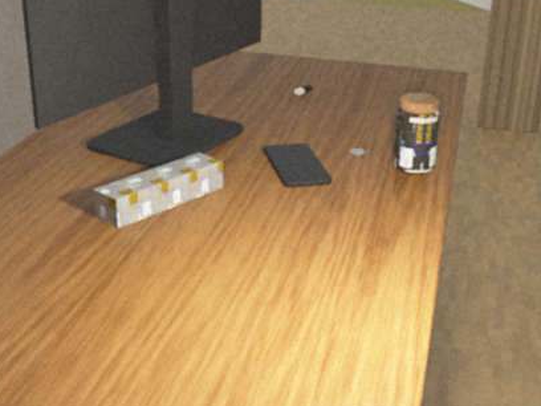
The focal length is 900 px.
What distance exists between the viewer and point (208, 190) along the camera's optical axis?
50.31 inches

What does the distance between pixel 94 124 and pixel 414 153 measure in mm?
541

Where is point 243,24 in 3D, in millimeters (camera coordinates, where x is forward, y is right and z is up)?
(1574, -46, 308)

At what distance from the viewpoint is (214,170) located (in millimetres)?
1273

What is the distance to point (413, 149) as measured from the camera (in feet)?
4.37

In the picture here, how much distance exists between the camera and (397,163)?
135.9 centimetres

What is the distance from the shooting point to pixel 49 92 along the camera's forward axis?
1208 mm

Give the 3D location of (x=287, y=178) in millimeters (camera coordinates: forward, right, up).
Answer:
(1312, 24, 35)

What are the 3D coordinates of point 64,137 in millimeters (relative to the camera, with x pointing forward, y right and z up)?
(1465, -327, 104)

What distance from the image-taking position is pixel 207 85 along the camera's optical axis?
172.8cm

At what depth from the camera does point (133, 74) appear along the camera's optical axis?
134.8cm

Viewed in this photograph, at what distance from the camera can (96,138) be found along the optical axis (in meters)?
1.44

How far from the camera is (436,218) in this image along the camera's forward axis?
4.000ft

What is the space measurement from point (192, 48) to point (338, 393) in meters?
0.76
